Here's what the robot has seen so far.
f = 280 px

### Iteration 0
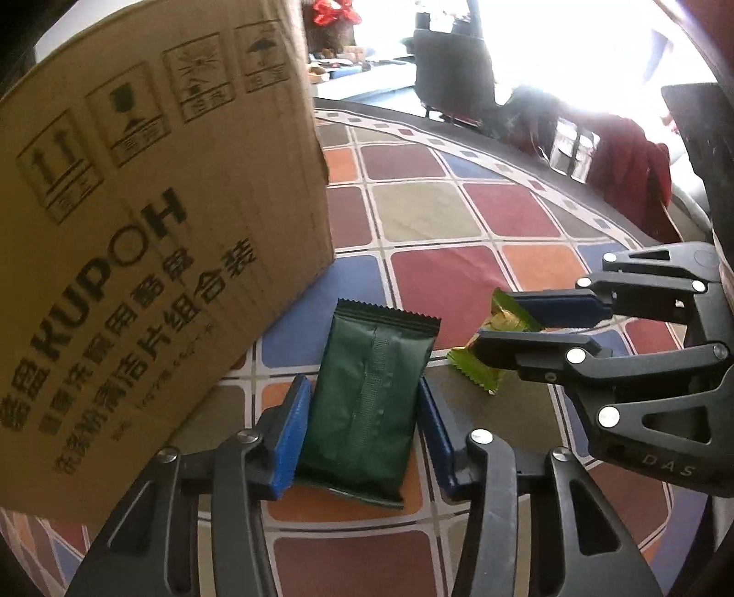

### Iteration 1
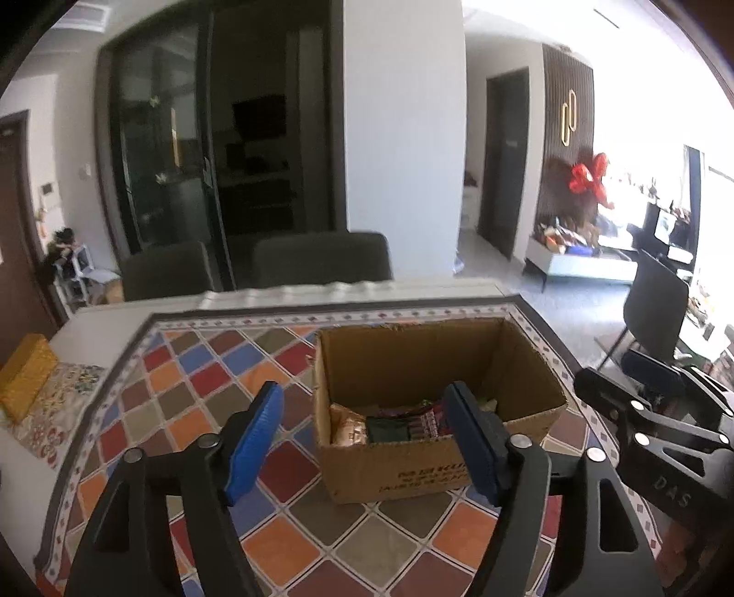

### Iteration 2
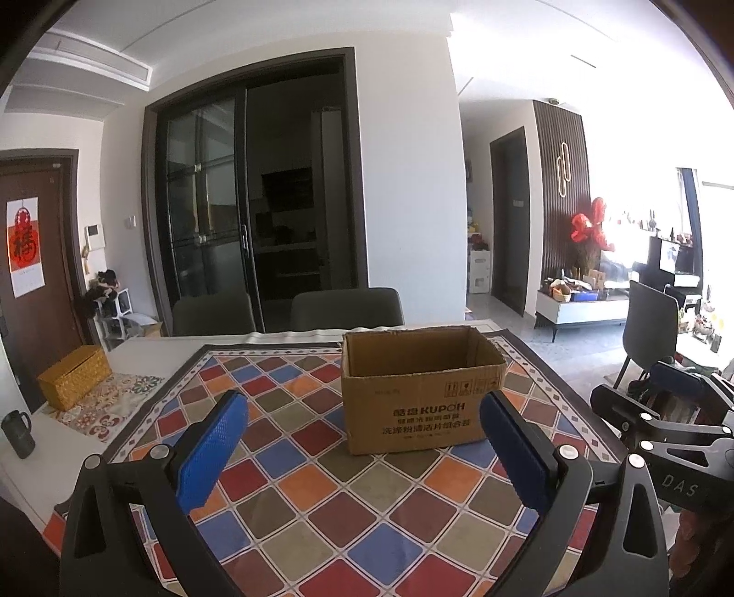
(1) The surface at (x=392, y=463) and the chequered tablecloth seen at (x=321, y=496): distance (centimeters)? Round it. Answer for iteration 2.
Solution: 12
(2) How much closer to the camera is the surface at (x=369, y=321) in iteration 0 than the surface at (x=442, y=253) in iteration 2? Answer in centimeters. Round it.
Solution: 143
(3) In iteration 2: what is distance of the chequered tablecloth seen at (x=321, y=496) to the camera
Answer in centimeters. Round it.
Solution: 33
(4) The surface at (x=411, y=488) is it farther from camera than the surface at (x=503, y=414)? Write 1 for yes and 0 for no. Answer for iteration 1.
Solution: 0
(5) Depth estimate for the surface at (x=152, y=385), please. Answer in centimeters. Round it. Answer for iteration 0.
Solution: 9
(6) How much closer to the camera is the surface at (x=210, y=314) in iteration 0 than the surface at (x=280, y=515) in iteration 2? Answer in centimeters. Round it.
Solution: 19
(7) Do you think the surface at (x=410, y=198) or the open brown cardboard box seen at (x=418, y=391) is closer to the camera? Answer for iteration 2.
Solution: open brown cardboard box seen at (x=418, y=391)
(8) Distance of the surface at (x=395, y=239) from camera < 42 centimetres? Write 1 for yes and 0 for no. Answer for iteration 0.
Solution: 1
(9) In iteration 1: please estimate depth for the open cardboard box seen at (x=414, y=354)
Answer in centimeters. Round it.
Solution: 33
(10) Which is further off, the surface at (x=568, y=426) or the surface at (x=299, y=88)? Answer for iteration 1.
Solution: surface at (x=299, y=88)
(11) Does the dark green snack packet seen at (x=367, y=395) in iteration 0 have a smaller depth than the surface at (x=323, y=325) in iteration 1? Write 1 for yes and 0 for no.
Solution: 1
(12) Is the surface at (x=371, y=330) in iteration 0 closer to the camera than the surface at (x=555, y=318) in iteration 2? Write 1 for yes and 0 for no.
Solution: 1
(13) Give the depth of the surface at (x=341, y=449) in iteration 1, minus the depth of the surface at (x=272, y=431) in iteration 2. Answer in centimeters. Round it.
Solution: -27
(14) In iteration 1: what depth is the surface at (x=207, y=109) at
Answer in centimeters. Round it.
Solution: 102
